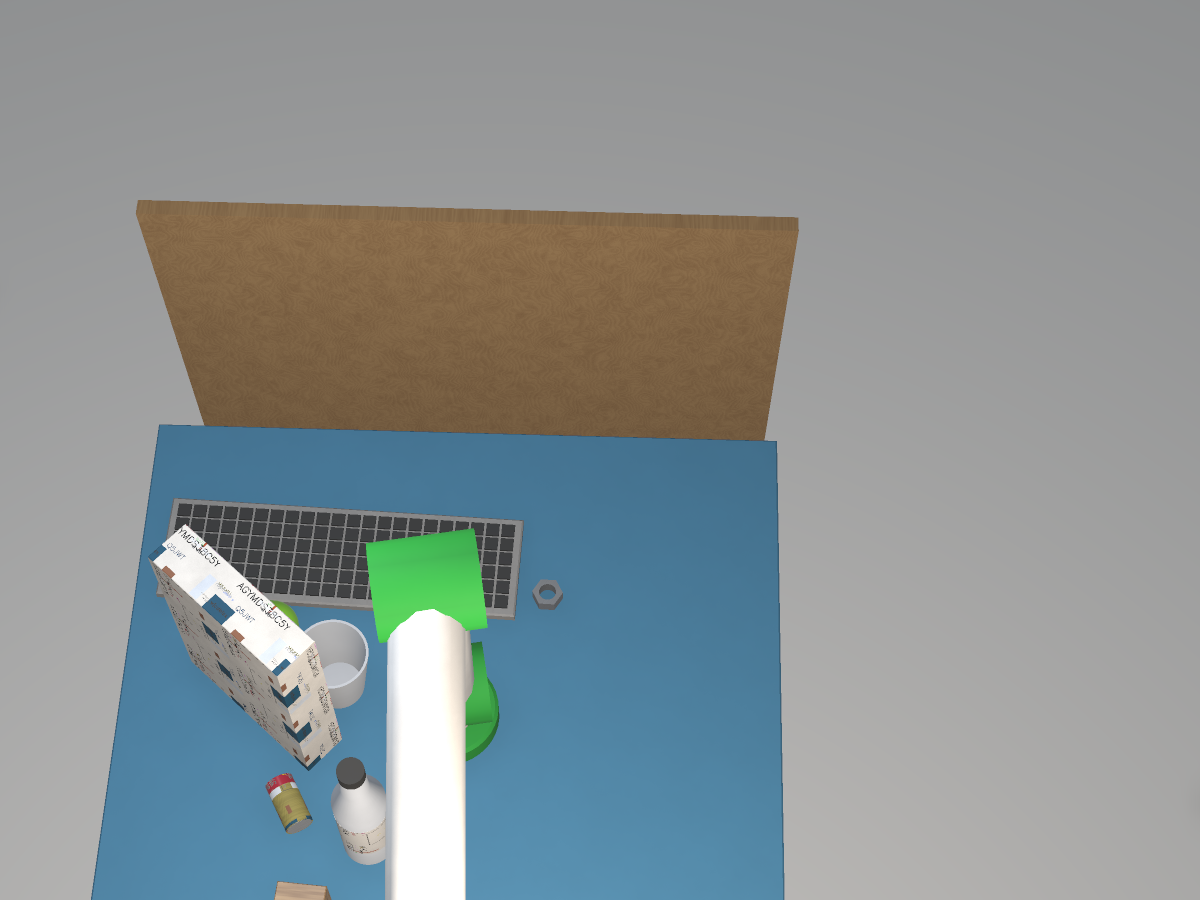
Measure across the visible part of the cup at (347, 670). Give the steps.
Real size: about 9.7 cm
Opposite edges: (329, 620), (358, 698)
Apparent size = sqrt((358 - 329)^2 + (698 - 620)^2) = 83 px
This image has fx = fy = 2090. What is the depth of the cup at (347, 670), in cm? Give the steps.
Distance from the camera = focal length * real size / apparent size = 2090 * 9.7 / 83 = 244.3 cm
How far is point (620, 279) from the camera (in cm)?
263.4
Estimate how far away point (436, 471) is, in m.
2.619
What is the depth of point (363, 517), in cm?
256.9
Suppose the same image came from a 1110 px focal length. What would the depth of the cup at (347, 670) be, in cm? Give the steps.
Distance from the camera = focal length * real size / apparent size = 1110 * 9.7 / 83 = 129.7 cm
